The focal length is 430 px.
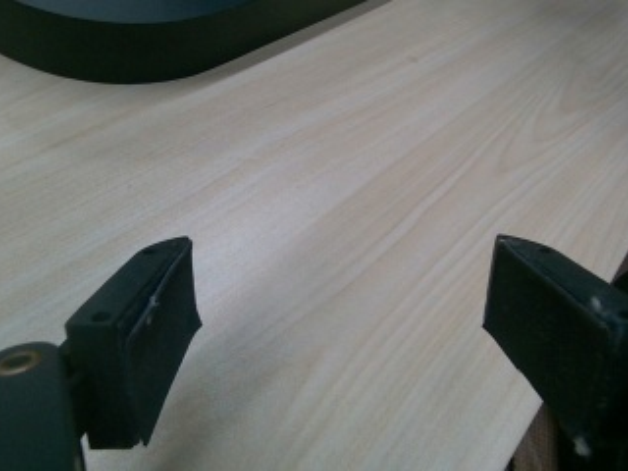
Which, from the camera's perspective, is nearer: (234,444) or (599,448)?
(599,448)

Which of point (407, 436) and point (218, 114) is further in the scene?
point (218, 114)

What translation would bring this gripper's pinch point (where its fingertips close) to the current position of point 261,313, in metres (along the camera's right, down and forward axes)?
(-0.024, 0.019, 0.033)

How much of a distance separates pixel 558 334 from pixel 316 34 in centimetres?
20.3

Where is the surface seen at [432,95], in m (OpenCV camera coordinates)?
(0.064, -0.076, 0.232)

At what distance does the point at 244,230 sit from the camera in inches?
6.31

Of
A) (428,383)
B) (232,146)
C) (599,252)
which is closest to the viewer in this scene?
(428,383)

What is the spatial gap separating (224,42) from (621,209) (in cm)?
21.8

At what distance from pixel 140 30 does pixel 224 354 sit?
12.4cm

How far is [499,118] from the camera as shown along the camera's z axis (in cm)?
23.8

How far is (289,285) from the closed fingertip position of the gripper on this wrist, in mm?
45

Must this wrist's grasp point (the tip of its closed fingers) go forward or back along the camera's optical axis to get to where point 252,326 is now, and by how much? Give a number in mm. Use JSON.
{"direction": "forward", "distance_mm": 30}

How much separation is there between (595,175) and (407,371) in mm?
169

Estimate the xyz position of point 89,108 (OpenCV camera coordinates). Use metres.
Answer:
(-0.090, -0.051, 0.166)

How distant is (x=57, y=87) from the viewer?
0.167 metres

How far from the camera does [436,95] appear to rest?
0.765 feet

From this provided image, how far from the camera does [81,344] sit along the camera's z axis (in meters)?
0.064

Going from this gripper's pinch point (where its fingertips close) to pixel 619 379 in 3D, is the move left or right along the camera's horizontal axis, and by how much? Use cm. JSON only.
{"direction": "right", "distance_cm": 4.2}

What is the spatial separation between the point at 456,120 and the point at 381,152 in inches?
2.18

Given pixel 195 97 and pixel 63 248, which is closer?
pixel 63 248

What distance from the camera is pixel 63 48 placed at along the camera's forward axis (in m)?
0.158

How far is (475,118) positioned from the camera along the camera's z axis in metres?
0.232

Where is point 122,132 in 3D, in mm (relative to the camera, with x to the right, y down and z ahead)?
(-76, -41, 166)

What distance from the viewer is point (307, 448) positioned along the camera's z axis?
131 millimetres

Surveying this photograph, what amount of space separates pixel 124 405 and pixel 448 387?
0.393ft

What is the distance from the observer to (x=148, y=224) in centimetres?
15.1

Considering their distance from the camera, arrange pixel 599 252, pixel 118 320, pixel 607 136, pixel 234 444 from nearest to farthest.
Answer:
pixel 118 320, pixel 234 444, pixel 599 252, pixel 607 136
